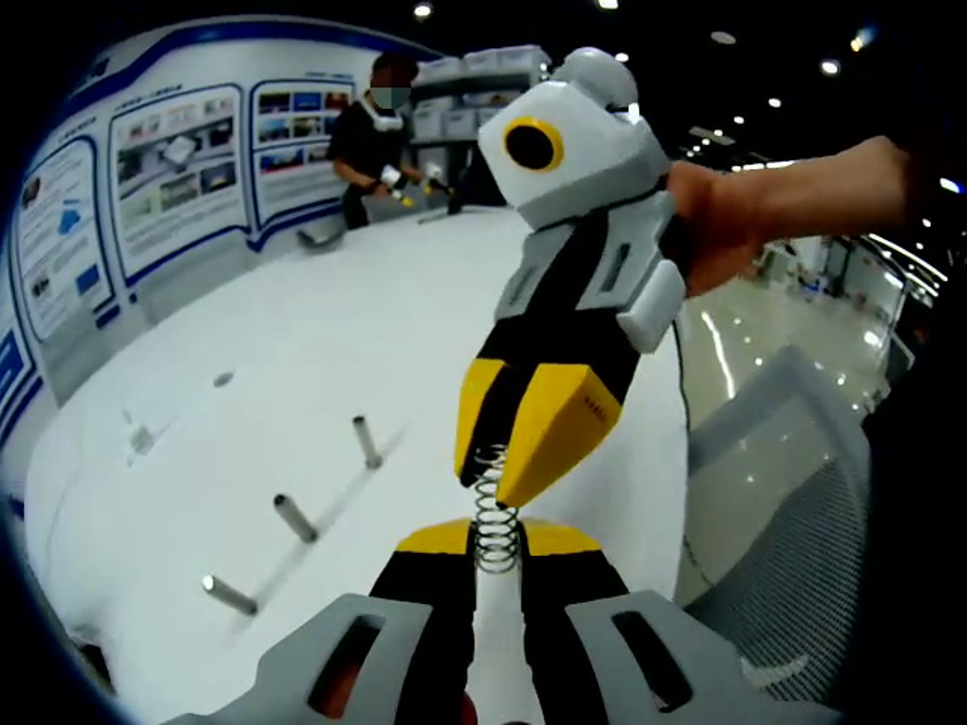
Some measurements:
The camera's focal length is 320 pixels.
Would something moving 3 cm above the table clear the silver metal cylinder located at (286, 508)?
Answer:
nope
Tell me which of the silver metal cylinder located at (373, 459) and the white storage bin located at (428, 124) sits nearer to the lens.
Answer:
the silver metal cylinder
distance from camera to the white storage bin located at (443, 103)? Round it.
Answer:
229 cm
